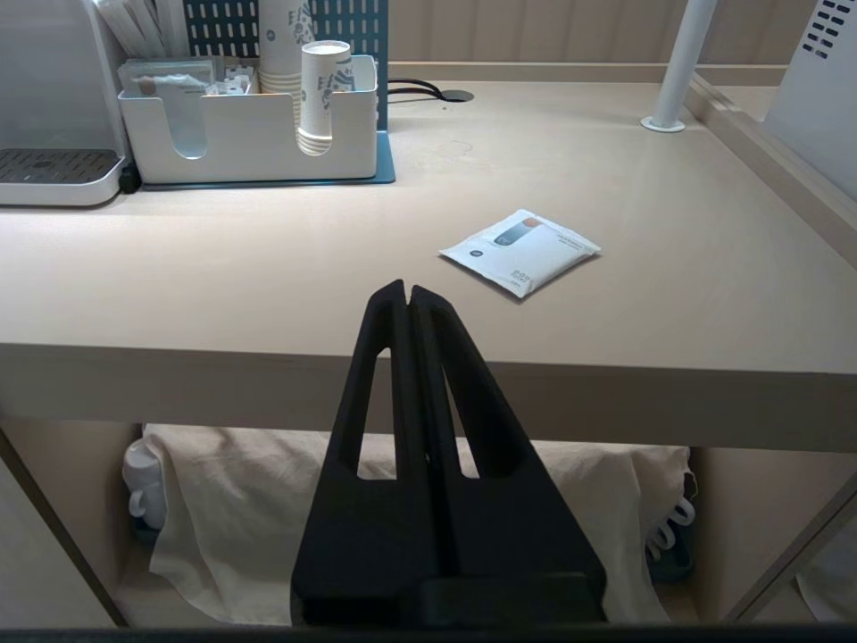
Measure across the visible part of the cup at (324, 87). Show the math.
Real span ≈ 5.7 cm
Edge pixels: (301, 87), (354, 89)
Span in the image = √((354 - 301)² + (89 - 87)²) = 53 px
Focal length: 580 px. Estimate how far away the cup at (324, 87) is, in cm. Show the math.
Distance = focal length · real span / span in the image = 580 · 5.7 / 53 = 62.4 cm
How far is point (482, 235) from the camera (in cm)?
57.1
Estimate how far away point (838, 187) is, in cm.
59.9
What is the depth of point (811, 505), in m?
0.568
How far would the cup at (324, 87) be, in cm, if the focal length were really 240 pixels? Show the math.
Distance = focal length · real span / span in the image = 240 · 5.7 / 53 = 25.8 cm
